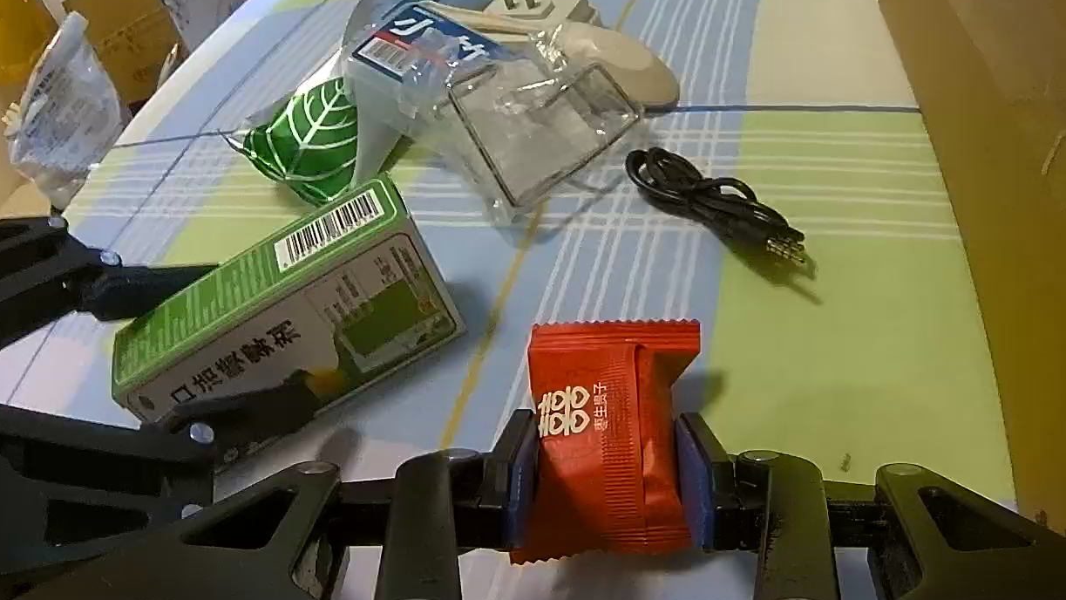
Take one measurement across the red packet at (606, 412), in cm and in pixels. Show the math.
Actual size ≈ 5.1 cm
Opposite edges: (601, 549), (611, 322)
Size in pixels = sqrt((611 - 601)^2 + (549 - 322)^2) = 227 px
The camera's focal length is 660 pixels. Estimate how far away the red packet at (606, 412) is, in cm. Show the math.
Distance from the camera = focal length * actual size / size in pixels = 660 * 5.1 / 227 = 14.8 cm
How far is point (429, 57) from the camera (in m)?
0.271
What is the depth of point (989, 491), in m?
0.149
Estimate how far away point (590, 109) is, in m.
0.253
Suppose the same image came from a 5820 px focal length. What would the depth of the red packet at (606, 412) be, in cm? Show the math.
Distance from the camera = focal length * actual size / size in pixels = 5820 * 5.1 / 227 = 130.8 cm
